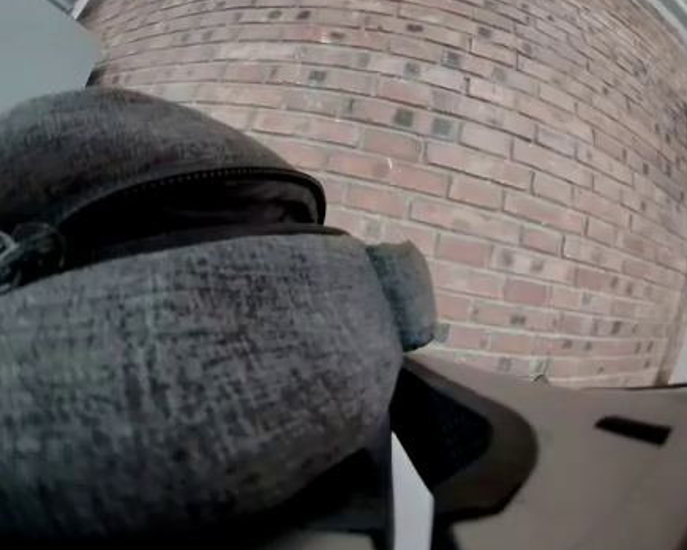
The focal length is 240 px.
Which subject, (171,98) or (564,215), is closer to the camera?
(564,215)

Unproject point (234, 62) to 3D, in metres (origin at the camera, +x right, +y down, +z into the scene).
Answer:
(-0.276, -0.480, 0.408)

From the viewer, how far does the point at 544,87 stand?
32.6cm

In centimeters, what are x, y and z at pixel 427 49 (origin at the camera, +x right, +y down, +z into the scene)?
(16.8, -48.0, 35.2)

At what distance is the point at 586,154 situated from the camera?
1.122 feet

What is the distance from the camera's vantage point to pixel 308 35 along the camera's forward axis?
0.376 meters

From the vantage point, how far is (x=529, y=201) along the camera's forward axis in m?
0.388

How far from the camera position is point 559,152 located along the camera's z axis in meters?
0.355

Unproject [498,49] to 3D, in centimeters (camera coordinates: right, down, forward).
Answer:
(34.4, -50.8, 32.4)

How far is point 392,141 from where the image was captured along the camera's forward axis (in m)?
0.404

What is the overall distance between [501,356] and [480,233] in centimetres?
28.2

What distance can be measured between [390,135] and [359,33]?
26.6 cm

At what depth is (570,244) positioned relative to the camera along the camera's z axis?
1.283 feet

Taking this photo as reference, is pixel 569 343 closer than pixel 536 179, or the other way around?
pixel 536 179

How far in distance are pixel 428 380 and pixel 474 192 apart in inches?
17.28

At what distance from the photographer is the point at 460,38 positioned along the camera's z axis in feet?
1.092

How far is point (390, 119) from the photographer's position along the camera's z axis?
0.395 meters

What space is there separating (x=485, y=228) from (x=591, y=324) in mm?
408

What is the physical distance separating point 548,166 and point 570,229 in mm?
154

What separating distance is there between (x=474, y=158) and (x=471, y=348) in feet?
1.300

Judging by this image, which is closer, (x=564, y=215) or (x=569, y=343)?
(x=564, y=215)
